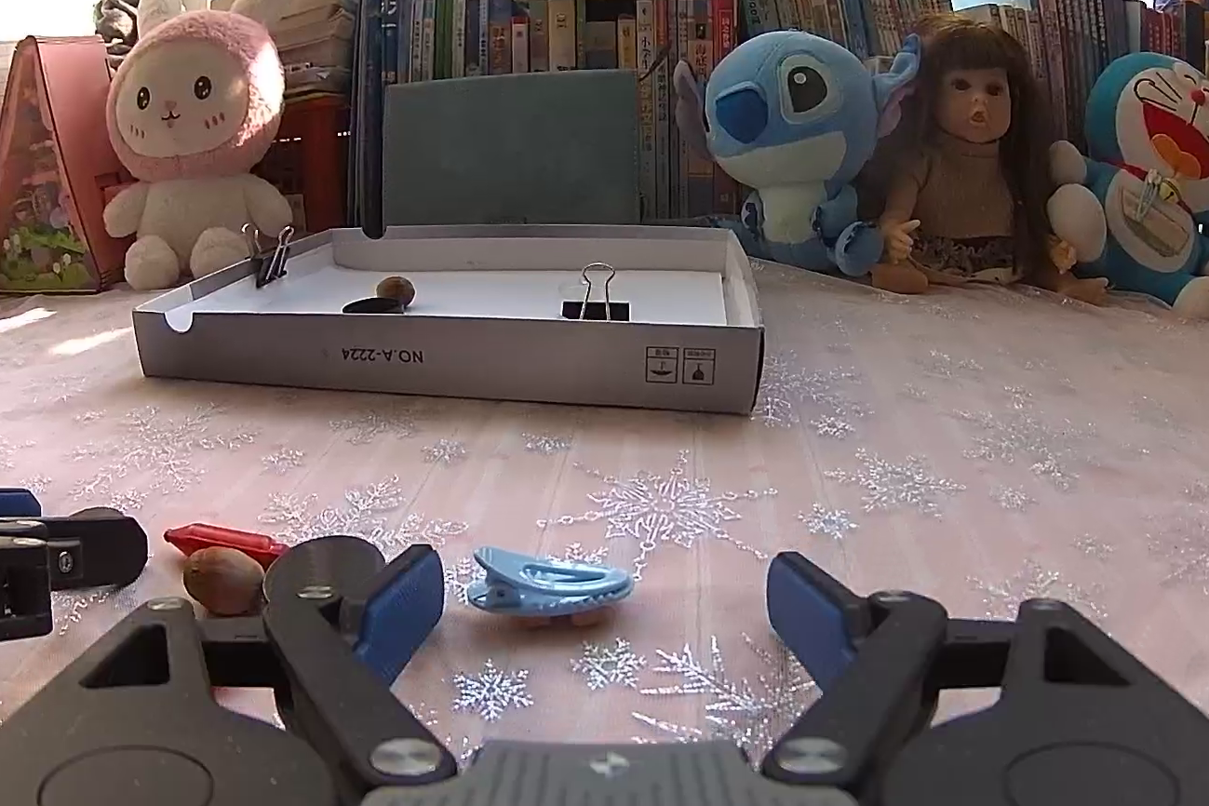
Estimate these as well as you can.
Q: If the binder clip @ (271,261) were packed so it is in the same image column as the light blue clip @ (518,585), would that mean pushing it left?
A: no
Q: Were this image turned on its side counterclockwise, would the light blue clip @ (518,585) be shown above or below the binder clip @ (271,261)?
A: above
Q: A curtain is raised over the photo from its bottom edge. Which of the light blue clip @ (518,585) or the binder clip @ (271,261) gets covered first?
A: the light blue clip
